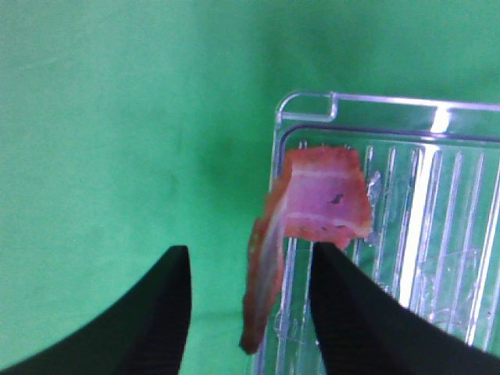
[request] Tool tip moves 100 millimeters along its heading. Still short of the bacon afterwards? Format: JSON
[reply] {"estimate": false}
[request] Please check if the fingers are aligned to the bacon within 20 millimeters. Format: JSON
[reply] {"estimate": false}
